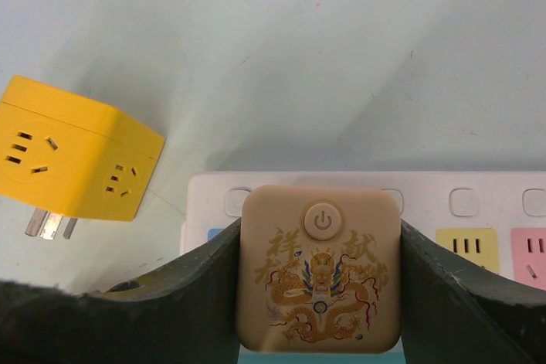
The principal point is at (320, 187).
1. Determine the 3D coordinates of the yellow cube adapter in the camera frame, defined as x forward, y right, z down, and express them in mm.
(160, -119, -17)
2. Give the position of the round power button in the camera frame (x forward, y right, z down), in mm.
(115, 0, 10)
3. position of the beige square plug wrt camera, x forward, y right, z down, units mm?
(109, -1, 35)
